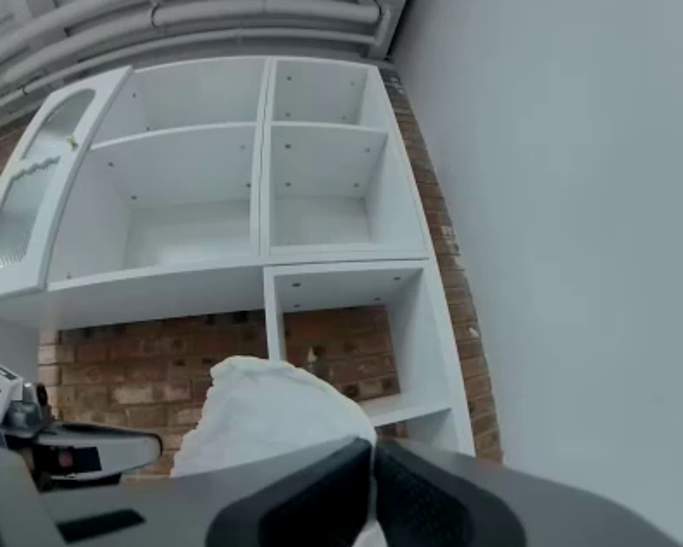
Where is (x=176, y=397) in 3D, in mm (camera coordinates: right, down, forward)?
(-418, 293, 555)

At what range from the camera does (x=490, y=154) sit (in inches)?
26.23

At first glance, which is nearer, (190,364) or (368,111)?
(190,364)

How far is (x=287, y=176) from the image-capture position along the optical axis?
0.660 m

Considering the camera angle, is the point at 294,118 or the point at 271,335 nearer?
the point at 271,335

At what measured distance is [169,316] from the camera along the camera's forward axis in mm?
561

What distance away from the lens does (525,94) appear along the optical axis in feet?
1.673

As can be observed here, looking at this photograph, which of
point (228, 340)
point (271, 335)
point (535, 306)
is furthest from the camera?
point (228, 340)

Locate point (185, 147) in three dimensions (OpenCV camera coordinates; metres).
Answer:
(-0.345, -0.283, 0.524)

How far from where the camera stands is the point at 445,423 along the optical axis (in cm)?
37.5

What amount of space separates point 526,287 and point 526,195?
0.757ft

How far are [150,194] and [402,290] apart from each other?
682mm

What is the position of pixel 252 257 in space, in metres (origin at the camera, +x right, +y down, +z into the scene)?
(-0.138, -0.026, 0.403)

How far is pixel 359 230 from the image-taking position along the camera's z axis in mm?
732

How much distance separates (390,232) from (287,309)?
0.966 ft

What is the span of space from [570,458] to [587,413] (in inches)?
5.11

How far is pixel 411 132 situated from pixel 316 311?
3.010 ft

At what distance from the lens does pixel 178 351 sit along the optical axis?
599mm

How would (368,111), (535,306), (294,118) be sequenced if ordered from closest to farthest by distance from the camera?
(535,306)
(368,111)
(294,118)

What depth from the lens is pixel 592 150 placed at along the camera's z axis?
0.365 meters

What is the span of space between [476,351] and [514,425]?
25.2cm

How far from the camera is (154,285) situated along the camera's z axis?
0.399 meters

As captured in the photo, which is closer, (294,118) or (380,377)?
(380,377)
